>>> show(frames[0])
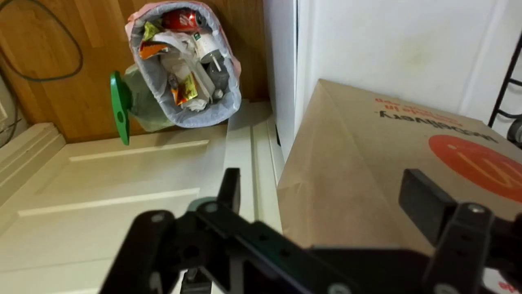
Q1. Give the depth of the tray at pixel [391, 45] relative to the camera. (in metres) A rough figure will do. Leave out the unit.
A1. 0.43

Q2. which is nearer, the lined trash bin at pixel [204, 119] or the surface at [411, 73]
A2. surface at [411, 73]

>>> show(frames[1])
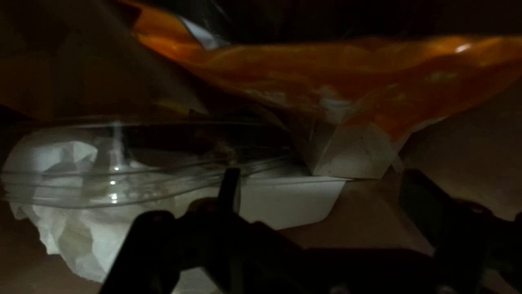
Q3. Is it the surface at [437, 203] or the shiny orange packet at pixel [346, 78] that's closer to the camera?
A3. shiny orange packet at pixel [346, 78]

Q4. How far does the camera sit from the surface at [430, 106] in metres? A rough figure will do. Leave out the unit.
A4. 0.14

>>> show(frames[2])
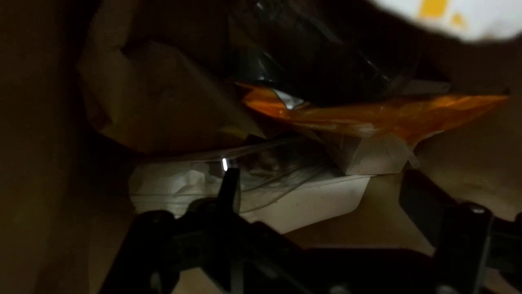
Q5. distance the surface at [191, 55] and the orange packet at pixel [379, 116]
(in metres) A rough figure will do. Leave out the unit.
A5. 0.15

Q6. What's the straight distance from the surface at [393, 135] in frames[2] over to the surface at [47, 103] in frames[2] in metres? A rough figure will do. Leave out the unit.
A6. 0.28

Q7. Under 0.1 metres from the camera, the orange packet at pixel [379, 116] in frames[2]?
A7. No.

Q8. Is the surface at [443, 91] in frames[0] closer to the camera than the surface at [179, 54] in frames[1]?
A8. No.

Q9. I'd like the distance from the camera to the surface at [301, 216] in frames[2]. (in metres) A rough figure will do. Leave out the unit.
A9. 0.26

